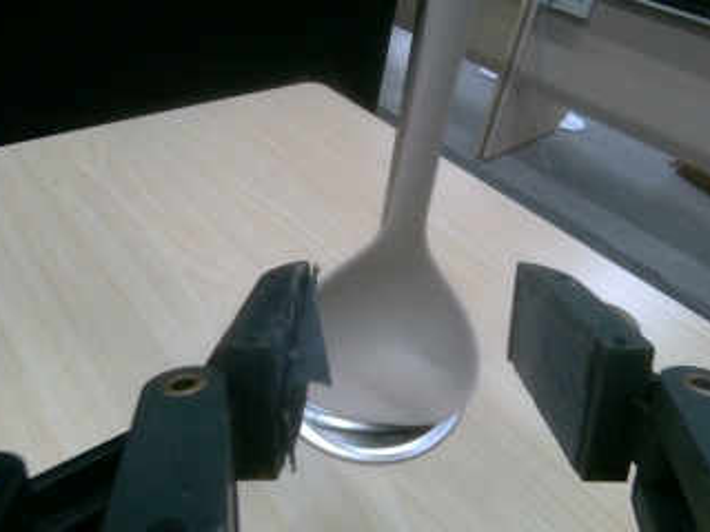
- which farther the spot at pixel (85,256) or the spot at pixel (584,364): spot at pixel (85,256)
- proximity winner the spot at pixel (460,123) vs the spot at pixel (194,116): spot at pixel (194,116)
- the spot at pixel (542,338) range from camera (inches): 3.5
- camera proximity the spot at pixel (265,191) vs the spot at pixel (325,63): spot at pixel (265,191)
